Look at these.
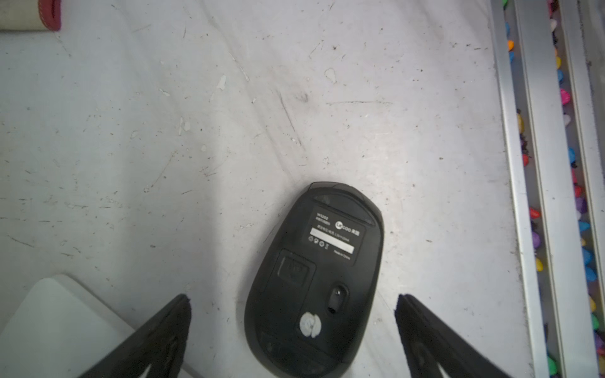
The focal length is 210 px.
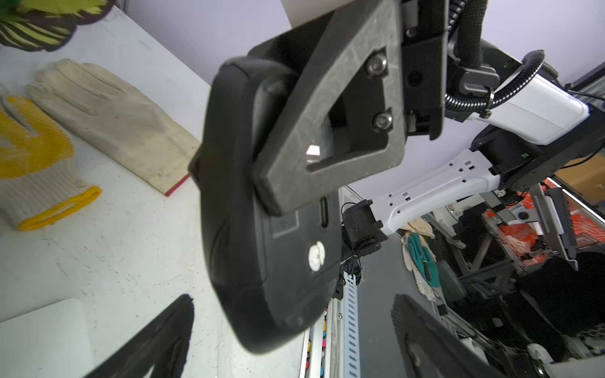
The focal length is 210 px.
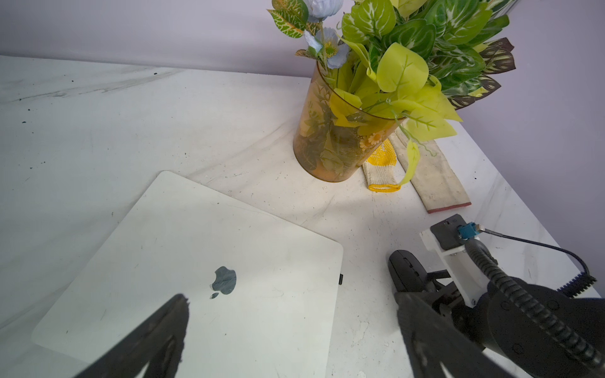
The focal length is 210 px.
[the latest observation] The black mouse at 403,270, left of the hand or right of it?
Right.
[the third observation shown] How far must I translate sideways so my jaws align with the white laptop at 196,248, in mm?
Left by 136 mm.
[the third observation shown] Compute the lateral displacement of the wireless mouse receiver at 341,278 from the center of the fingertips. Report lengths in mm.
Right by 65 mm.
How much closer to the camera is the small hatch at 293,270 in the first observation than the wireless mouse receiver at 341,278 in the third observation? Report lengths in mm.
211 mm.
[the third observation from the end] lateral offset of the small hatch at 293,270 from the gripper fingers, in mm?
Left by 2 mm.
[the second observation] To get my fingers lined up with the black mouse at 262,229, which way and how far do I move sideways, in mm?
Left by 10 mm.
